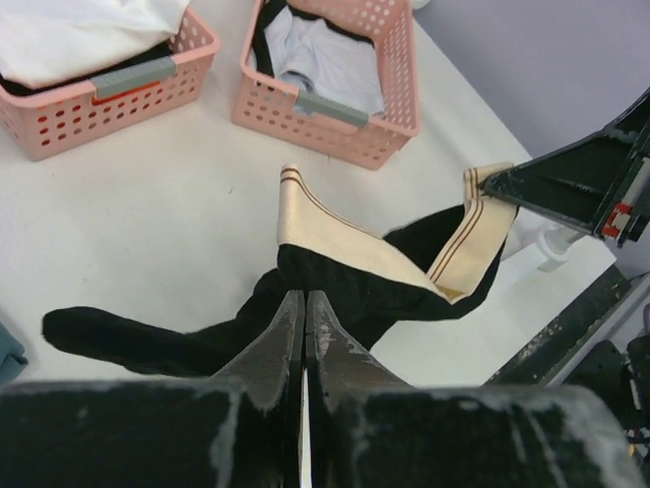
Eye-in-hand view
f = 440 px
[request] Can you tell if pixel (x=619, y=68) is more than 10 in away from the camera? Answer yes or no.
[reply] Yes.
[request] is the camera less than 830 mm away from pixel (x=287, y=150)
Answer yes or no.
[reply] Yes.
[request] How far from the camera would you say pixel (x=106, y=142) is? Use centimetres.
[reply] 42.5 cm.
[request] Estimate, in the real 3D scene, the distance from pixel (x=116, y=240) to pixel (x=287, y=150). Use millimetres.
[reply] 221 mm.
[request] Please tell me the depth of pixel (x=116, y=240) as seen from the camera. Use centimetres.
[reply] 38.3 cm.
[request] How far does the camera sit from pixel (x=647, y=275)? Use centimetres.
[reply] 68.7 cm.
